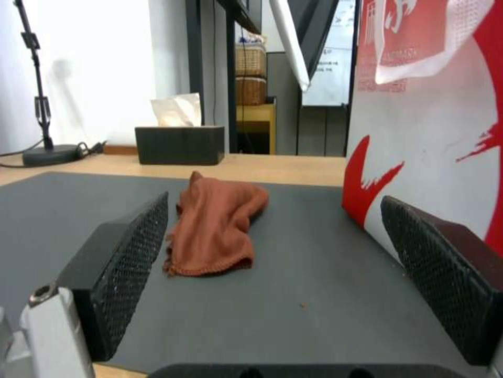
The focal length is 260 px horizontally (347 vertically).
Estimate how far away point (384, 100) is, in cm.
30.1
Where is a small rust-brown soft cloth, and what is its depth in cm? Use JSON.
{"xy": [210, 240], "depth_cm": 28.5}
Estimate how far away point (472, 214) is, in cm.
19.5
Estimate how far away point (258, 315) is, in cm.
22.4
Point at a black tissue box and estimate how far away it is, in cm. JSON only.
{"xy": [181, 146], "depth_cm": 68.7}
